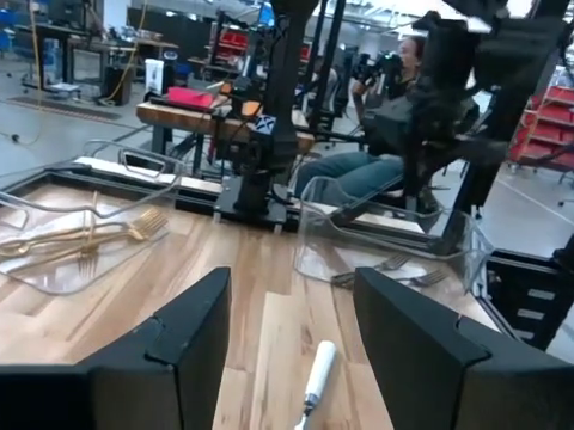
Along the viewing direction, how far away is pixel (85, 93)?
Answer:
5024 millimeters
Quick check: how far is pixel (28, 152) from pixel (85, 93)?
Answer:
2196 millimeters
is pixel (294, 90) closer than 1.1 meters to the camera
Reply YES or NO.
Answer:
YES
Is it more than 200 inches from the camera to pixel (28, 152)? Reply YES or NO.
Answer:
NO
